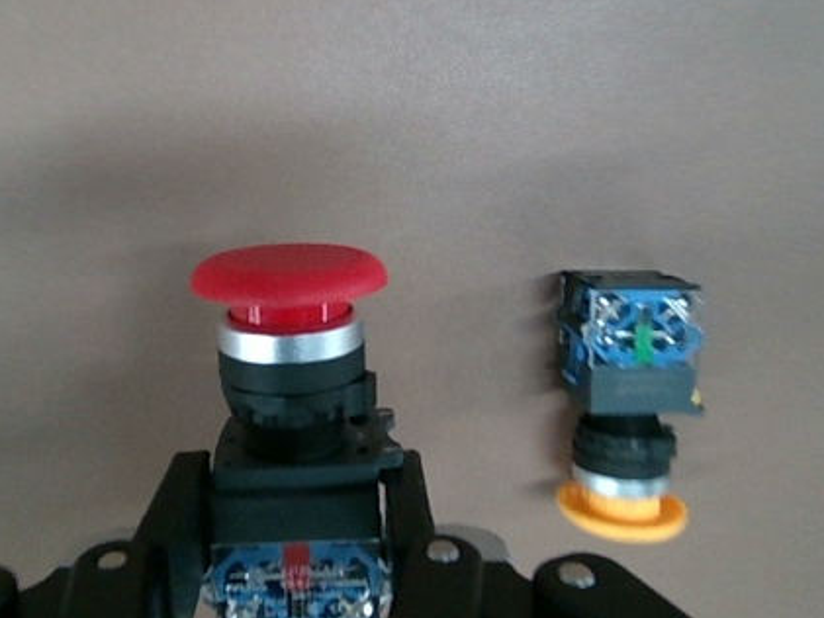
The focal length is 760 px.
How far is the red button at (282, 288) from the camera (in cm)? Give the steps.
True span ≈ 3.6 cm
Edges: (197, 293), (384, 283)
Span in pixels = √((384 − 197)² + (293 − 283)²) = 187 px
Depth = focal length × true span ÷ span in pixels = 760 × 3.6 ÷ 187 = 14.6 cm
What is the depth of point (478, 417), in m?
0.25
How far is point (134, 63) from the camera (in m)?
0.23
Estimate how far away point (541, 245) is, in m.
0.24
